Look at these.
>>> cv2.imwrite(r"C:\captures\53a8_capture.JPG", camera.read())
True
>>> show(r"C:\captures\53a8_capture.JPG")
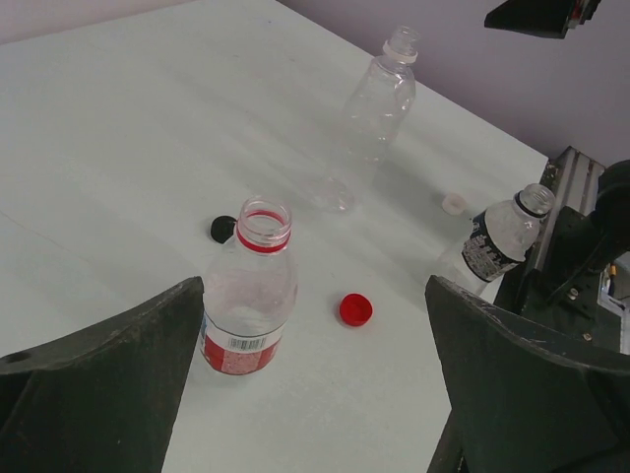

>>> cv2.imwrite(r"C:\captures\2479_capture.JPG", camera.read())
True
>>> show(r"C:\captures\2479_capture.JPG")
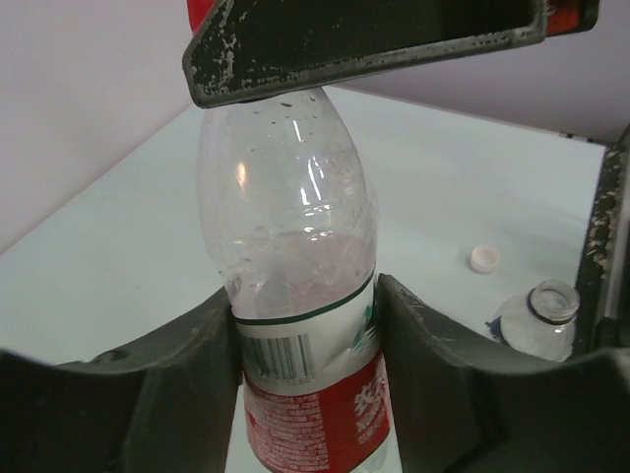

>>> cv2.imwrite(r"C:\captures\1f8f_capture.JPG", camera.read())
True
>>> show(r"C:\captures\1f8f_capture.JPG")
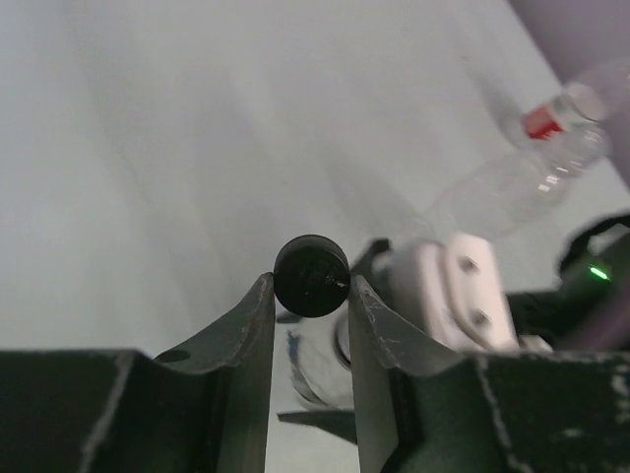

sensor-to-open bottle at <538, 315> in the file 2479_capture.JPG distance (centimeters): 26.5
